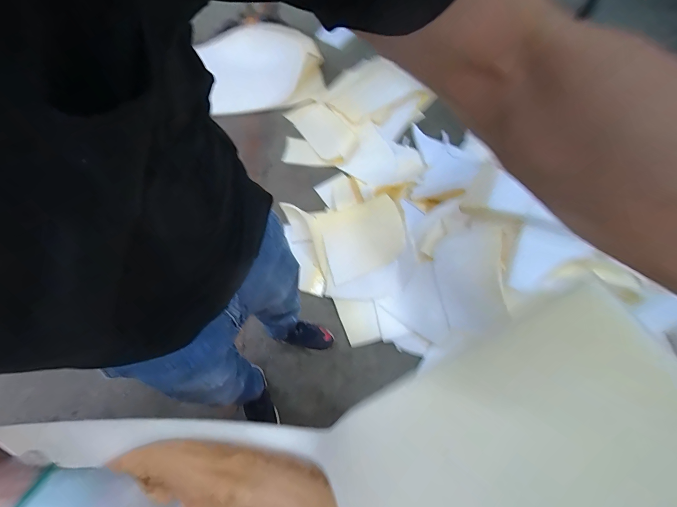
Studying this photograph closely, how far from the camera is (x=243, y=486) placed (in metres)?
0.426

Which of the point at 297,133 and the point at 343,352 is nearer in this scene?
the point at 343,352

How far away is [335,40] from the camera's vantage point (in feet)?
6.623

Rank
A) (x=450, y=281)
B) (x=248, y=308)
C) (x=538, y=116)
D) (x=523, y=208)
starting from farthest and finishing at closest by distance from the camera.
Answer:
(x=450, y=281)
(x=523, y=208)
(x=248, y=308)
(x=538, y=116)

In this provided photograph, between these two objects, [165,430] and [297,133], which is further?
[297,133]

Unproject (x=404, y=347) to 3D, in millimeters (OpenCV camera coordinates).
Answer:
(253, 363, 1229)

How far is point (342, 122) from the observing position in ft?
5.600

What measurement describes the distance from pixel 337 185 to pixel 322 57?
0.962 meters

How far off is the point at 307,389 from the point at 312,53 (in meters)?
1.902

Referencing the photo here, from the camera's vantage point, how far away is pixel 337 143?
66.62 inches

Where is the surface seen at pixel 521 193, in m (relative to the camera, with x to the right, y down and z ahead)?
(0.619, -0.202, 1.079)

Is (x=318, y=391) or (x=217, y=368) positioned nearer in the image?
(x=217, y=368)

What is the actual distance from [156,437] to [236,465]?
114 millimetres

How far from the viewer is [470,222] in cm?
107.2

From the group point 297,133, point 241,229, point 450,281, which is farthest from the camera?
point 297,133

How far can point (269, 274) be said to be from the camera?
0.588 m

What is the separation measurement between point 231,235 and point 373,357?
0.978 m

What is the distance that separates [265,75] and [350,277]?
1.508 metres

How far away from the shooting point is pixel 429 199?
1372mm

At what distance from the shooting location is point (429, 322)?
3.892 feet

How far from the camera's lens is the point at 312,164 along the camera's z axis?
1719mm

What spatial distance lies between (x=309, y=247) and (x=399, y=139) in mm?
887

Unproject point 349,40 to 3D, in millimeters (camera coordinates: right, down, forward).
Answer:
(68, -1290, 1927)
